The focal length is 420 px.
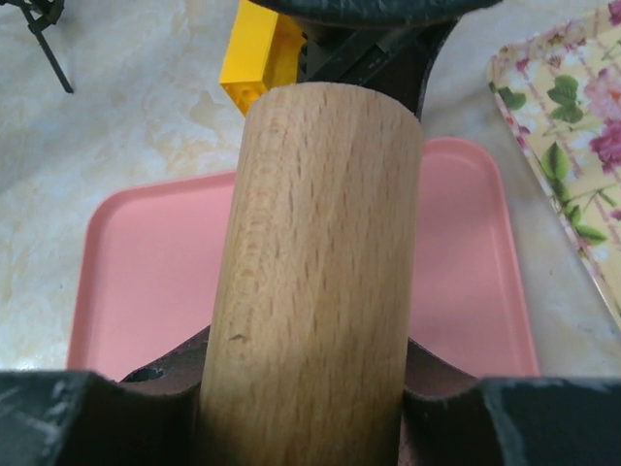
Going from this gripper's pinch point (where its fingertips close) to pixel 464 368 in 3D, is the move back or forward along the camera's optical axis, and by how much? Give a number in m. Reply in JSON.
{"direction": "forward", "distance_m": 0.093}

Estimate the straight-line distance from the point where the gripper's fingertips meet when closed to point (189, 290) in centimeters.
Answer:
17.9

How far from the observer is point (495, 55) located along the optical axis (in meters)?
0.281

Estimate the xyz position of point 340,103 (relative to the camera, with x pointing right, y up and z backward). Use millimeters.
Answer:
(5, 21, -70)

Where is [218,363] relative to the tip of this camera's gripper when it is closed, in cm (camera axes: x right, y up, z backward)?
(-1.1, 0.2, 8.8)

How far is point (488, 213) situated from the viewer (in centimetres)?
26.7

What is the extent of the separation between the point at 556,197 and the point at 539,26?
0.138 m

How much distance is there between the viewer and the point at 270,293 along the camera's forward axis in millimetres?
61

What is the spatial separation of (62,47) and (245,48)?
27.5 cm

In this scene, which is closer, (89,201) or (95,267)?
(95,267)

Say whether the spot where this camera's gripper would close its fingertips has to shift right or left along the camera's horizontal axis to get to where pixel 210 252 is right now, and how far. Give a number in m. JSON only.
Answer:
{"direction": "left", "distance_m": 0.072}

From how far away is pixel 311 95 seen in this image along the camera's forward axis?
7.1 cm

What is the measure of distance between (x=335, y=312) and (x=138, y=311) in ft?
0.942

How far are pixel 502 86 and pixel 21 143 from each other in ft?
1.408

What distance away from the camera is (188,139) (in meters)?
0.352

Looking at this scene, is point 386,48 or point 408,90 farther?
point 408,90

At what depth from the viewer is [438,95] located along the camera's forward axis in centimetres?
30.3

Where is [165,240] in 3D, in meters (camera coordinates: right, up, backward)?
(-0.112, -0.006, -0.326)

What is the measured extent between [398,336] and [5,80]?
0.537 metres

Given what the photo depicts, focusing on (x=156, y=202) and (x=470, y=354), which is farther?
(x=156, y=202)

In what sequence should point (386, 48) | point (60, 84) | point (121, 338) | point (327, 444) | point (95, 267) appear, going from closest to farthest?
point (327, 444)
point (386, 48)
point (121, 338)
point (95, 267)
point (60, 84)

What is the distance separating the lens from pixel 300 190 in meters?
0.065

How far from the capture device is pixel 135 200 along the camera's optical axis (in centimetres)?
34.6

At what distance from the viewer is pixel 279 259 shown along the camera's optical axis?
0.203ft

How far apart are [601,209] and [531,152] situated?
5.2 cm

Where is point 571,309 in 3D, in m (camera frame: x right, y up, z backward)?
(0.150, -0.044, -0.237)

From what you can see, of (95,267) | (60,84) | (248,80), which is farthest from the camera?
(60,84)
